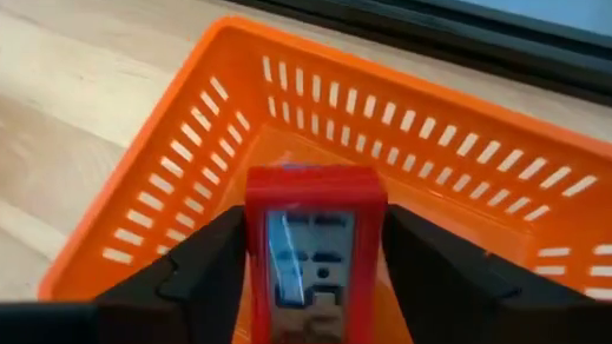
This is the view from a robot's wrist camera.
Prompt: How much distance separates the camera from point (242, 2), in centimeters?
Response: 20.4 cm

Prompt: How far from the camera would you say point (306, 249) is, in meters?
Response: 0.094 m

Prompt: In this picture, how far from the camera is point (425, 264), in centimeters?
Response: 8.2 cm

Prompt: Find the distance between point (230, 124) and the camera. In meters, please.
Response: 0.159 m

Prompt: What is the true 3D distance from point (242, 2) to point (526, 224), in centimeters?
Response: 17.3 cm

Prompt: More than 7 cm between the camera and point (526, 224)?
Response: Yes

